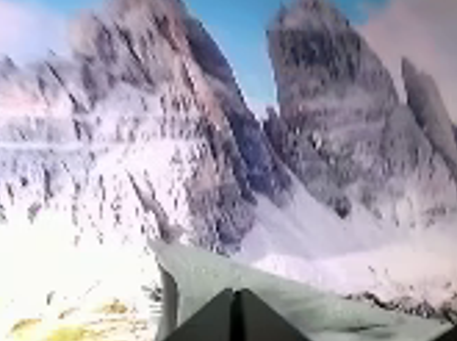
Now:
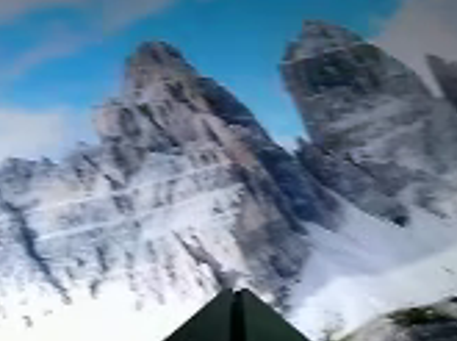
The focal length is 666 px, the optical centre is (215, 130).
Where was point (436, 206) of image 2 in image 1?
[375, 206]
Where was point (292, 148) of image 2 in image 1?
[261, 116]
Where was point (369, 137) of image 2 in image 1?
[334, 124]
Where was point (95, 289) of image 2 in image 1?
[35, 214]
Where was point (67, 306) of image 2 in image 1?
[1, 226]
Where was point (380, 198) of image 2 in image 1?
[330, 186]
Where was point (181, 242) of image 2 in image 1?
[133, 184]
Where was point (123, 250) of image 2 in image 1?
[71, 179]
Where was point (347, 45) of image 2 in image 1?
[335, 26]
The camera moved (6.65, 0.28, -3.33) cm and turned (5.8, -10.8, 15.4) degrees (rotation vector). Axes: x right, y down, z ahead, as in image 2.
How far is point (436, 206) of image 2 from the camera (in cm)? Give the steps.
Same point in image 1: (375, 206)
Lens distortion: small
With the camera's turn undone = (375, 206) rotated by (-5.8, 10.8, -15.4) degrees = (543, 215)
Disparity in x = 543 - 436 = 107 px
Pixels from centre = 543 - 215 = 328 px
Depth = (focal length * move right - pixels from centre * move ahead) / disparity = (666 * 6.65 - 328 * (-3.33)) / 107 = (4428.9 - (-1092.24)) / 107 = 5521.14 / 107 = 51.6 cm
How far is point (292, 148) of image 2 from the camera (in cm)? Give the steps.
Same point in image 1: (261, 116)
Lens distortion: small
With the camera's turn undone = (261, 116) rotated by (-5.8, 10.8, -15.4) degrees = (393, 154)
Disparity in x = 393 - 292 = 101 px
Pixels from centre = 393 - 215 = 178 px
Depth = (focal length * move right - pixels from centre * move ahead) / disparity = (666 * 6.65 - 178 * (-3.33)) / 101 = (4428.9 - (-592.74)) / 101 = 5021.64 / 101 = 49.7 cm
